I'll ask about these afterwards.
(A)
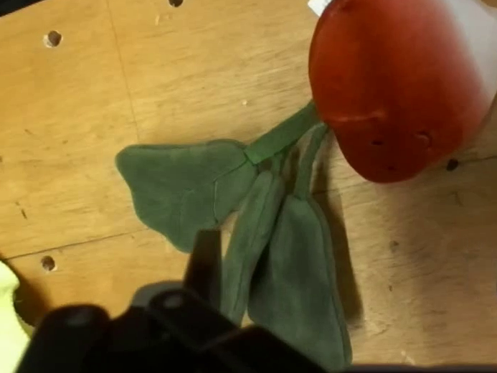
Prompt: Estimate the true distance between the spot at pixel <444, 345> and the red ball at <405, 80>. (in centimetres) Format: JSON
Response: {"value_cm": 14.2}

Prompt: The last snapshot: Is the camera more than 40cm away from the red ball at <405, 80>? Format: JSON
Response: {"value": false}

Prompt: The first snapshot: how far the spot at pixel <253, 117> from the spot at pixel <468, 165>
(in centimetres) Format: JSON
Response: {"value_cm": 10.8}

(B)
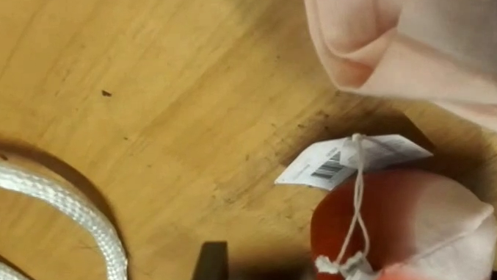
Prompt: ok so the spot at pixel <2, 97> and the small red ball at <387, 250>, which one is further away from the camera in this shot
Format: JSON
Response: {"value": "spot at pixel <2, 97>"}

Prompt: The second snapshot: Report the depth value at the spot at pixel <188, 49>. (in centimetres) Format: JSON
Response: {"value_cm": 23.0}

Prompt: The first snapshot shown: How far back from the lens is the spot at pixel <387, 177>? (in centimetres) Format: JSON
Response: {"value_cm": 20.8}

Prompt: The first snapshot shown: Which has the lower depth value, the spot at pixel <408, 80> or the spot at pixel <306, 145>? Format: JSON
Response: {"value": "spot at pixel <408, 80>"}

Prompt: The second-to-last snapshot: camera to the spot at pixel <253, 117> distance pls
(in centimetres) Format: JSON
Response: {"value_cm": 27.3}

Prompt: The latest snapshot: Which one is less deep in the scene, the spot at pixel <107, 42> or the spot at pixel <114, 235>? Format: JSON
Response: {"value": "spot at pixel <107, 42>"}

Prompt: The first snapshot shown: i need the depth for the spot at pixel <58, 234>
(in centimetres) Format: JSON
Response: {"value_cm": 31.9}

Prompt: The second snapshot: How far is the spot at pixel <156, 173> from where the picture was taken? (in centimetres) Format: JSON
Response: {"value_cm": 29.0}

